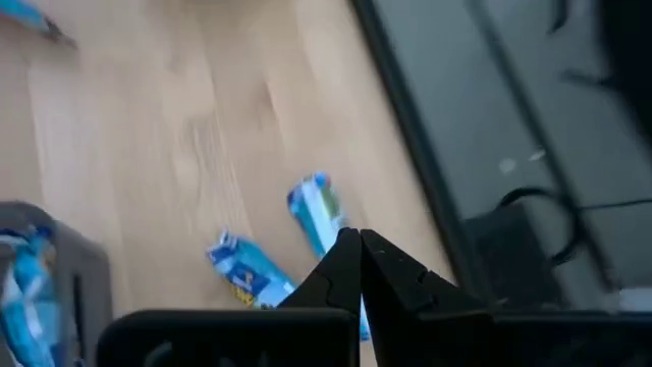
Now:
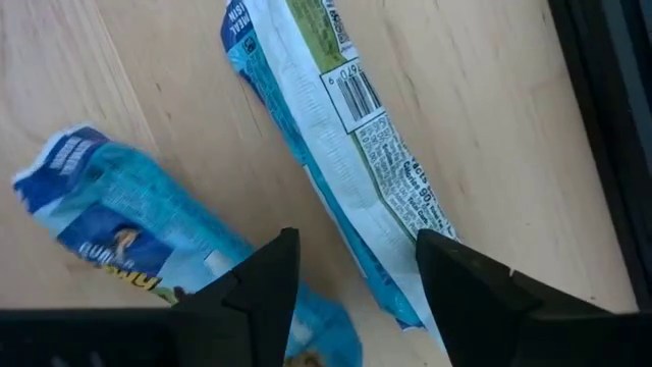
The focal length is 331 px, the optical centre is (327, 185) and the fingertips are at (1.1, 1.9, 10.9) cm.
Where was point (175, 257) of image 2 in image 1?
[270, 284]
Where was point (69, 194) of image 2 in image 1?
[231, 256]
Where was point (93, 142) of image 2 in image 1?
[236, 237]
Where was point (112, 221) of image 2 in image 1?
[244, 269]
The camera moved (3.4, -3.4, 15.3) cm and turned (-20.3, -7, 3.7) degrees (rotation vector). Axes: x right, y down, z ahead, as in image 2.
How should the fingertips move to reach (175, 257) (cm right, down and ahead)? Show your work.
In image 1: (270, 284)
Lens distortion: small
Corrected for the turn = (270, 284) rotated by (20.3, 7, -3.7) degrees = (315, 165)
Parallax in x = 315 - 175 = 140 px
Pixels from centre = 315 - 327 = -12 px
Depth = (focal length × move right - pixels from centre × move ahead) / parallax = (331 × 3.4 - (-12) × 15.3) / 140 = (1125.4 - (-183.6)) / 140 = 1309 / 140 = 9.3 cm
Right of the camera = (x - centre x) × depth / focal length = (175 - 327) × 9.3 / 331 = -4.3 cm
Down from the camera = (y - centre y) × depth / focal length = (257 - 185) × 9.3 / 331 = 2.0 cm
Offset = (right, down, depth) - fingertips = (-4.3, 2.0, 9.3) - (1.1, 1.9, 10.9) = (-5.4, 0.1, -1.6) cm
Between the fingers? no
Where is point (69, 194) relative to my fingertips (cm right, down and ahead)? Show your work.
In image 1: (231, 256)
Lens distortion: small
Corrected for the turn = (231, 256) rotated by (20.3, 7, -3.7) degrees = (276, 142)
Parallax in x = 276 - 69 = 207 px
Pixels from centre = 276 - 327 = -51 px
Depth = (focal length × move right - pixels from centre × move ahead) / parallax = (331 × 3.4 - (-51) × 15.3) / 207 = (1125.4 - (-780.3)) / 207 = 1905.7 / 207 = 9.2 cm
Right of the camera = (x - centre x) × depth / focal length = (69 - 327) × 9.2 / 331 = -7.2 cm
Down from the camera = (y - centre y) × depth / focal length = (194 - 185) × 9.2 / 331 = 0.3 cm
Offset = (right, down, depth) - fingertips = (-7.2, 0.3, 9.2) - (1.1, 1.9, 10.9) = (-8.3, -1.6, -1.7) cm
Between the fingers? no
